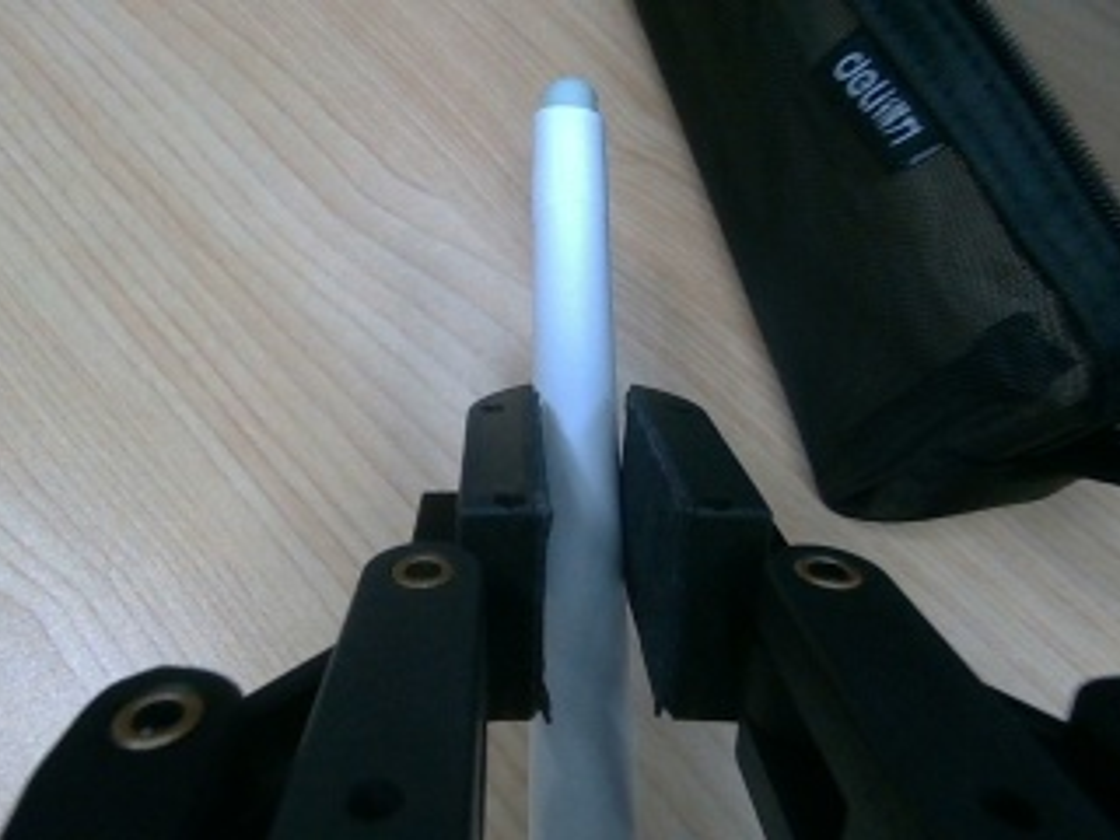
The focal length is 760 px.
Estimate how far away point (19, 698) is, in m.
0.131
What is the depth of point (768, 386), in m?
0.167
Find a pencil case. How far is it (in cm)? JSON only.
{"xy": [995, 376], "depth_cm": 10.8}
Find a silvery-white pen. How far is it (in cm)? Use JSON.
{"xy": [579, 743], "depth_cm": 9.2}
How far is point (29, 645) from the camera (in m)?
0.135
